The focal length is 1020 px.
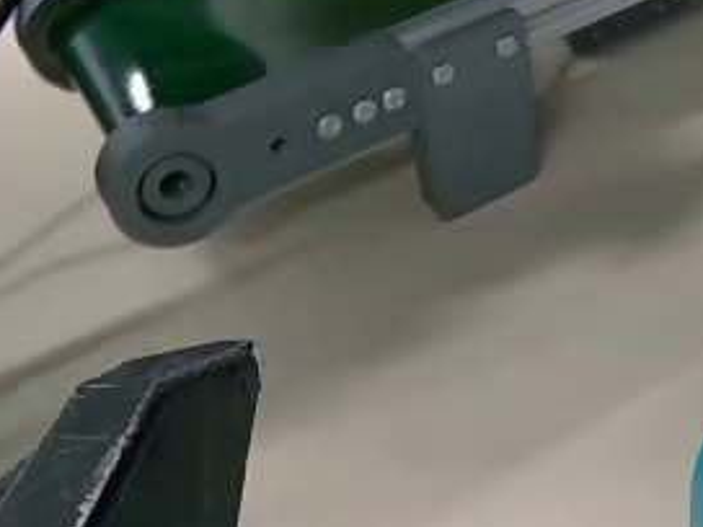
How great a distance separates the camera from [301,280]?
348 millimetres

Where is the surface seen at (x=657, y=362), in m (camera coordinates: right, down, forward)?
(0.090, 0.029, 0.290)

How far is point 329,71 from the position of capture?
0.309m

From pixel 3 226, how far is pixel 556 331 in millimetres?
211

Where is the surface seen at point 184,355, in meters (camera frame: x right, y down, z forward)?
(-0.014, 0.008, 0.093)

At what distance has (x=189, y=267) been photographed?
36.3 cm

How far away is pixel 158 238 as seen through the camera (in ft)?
1.000

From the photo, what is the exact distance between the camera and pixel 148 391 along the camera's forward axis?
8.0 cm

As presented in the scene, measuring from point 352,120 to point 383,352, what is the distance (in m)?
0.071

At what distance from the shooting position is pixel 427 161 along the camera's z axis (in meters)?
0.337

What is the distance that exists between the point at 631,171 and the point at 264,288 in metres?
0.134

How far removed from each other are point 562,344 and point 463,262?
50 mm

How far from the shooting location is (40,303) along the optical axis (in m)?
0.364

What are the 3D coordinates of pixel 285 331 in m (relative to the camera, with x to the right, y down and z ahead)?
(-0.020, 0.022, 0.332)

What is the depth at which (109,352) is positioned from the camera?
1.117 ft

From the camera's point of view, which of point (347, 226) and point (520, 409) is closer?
point (520, 409)

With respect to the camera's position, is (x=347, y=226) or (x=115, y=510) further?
(x=347, y=226)

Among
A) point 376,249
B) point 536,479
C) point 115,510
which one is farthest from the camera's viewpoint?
point 376,249

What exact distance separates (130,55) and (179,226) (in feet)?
0.206

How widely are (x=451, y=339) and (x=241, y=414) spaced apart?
220mm

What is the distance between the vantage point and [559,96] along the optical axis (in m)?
0.394

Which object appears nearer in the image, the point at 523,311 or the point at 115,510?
the point at 115,510

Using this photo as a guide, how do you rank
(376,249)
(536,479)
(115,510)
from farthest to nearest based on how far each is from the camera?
(376,249) → (536,479) → (115,510)
